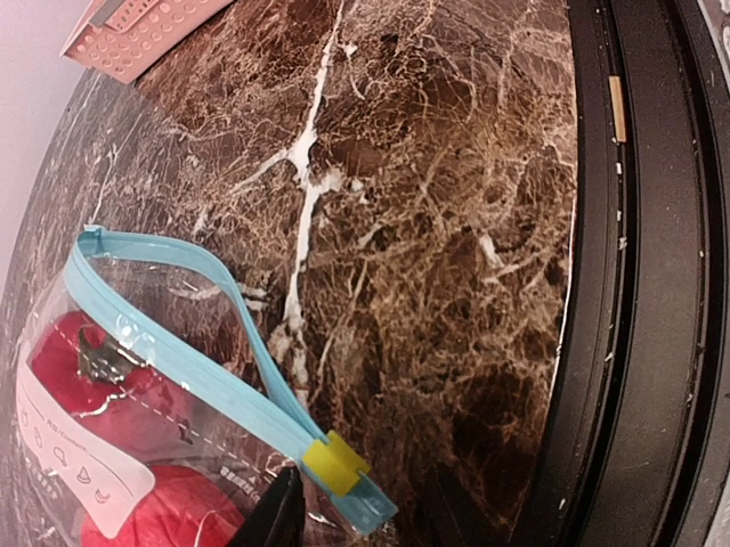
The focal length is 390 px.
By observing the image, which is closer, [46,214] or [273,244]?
[273,244]

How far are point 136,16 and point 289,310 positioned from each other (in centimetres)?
28.7

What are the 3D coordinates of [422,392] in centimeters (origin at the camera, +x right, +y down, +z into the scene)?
(2.0, 3.6, 11.4)

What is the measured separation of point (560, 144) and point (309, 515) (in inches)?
6.01

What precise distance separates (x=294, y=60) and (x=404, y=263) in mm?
134

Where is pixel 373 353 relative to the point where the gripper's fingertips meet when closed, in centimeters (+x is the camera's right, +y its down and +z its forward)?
(0.3, -2.8, 3.3)

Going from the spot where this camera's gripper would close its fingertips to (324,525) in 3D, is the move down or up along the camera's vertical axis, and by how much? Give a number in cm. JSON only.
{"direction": "down", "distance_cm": 3.4}

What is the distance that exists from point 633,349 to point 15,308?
594mm

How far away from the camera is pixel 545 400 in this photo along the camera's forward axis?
0.096 meters

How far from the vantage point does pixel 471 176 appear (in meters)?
0.123

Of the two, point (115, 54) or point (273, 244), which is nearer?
point (273, 244)

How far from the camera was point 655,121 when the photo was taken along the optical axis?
94 millimetres

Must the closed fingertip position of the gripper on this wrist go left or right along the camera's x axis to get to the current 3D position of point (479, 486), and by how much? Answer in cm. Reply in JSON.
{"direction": "right", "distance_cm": 3.4}

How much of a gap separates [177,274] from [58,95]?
0.608 meters

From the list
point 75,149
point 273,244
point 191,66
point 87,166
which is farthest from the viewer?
point 75,149

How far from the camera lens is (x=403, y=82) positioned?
0.147 metres

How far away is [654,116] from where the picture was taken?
9.4 centimetres

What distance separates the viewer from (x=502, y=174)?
118 mm

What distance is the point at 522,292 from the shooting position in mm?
107

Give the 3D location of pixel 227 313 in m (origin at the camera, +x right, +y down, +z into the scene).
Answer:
(-0.055, 0.017, 0.162)

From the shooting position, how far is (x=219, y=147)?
0.197 metres

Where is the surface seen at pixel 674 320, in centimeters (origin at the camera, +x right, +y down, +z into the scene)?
(8.8, 1.3, 8.2)

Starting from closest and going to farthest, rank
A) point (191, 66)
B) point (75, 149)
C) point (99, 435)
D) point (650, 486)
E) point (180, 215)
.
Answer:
point (650, 486)
point (99, 435)
point (180, 215)
point (191, 66)
point (75, 149)

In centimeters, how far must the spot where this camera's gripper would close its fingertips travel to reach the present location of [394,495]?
2.5

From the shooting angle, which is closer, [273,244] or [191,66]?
[273,244]

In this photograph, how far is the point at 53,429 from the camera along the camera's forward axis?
95 millimetres

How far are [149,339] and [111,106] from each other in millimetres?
365
